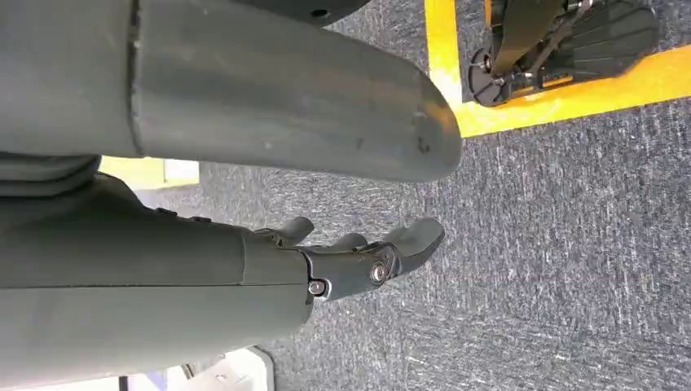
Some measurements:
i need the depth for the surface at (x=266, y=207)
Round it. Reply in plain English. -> Somewhere near 0.98 m.
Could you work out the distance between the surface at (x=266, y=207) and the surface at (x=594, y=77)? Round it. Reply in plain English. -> The distance is about 0.78 m.
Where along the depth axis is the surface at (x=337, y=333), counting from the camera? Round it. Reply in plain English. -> Around 0.80 m.
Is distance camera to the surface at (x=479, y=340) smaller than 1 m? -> yes
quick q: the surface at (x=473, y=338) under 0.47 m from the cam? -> no
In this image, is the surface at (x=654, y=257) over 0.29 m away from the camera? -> yes
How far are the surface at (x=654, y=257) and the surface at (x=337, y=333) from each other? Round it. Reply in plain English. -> About 0.60 m.
